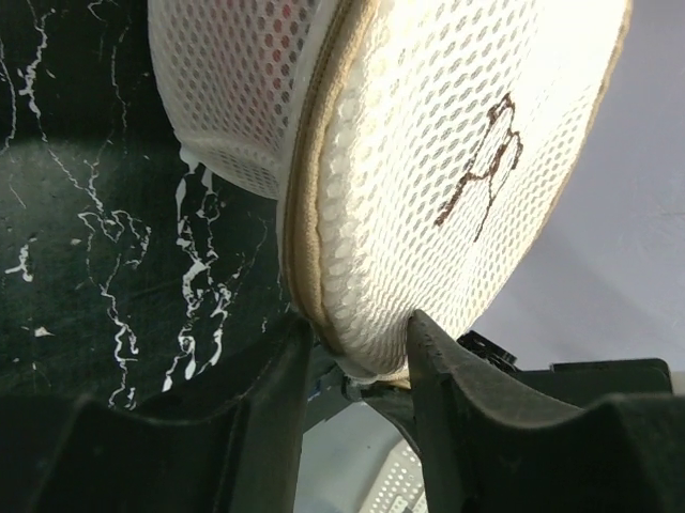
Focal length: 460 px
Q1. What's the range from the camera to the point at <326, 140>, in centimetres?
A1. 9.3 cm

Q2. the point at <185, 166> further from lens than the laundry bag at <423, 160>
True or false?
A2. true

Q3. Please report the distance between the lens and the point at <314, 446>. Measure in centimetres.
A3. 51.3 cm

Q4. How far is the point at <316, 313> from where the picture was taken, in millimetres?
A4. 119 mm

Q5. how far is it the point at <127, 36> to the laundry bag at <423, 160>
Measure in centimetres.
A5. 12.4 cm

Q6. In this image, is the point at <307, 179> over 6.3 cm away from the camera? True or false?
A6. true

